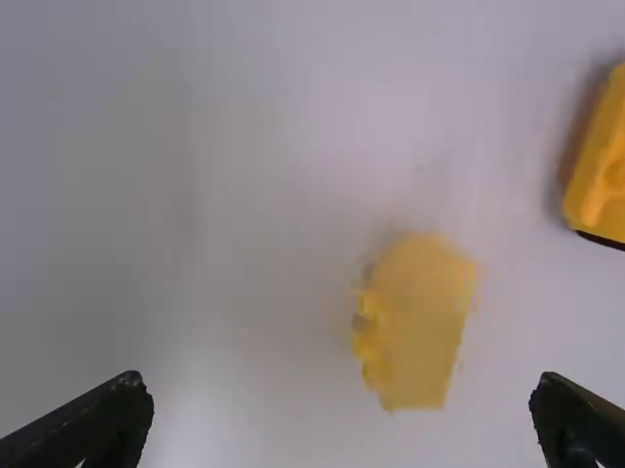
Advance the TCP 1 inch along its approach direction: would it remain short of the yellow curved block seen at column 412, row 368? Write 1 for yes and 0 for no.
0
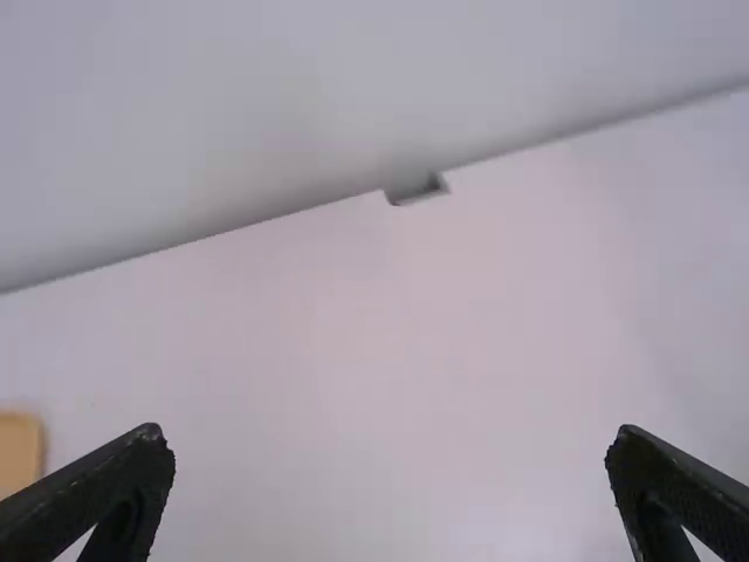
Advance the TCP 4 inches along its approach direction: would it remain short of the pale yellow block? Write 1 for yes and 0 for no.
1
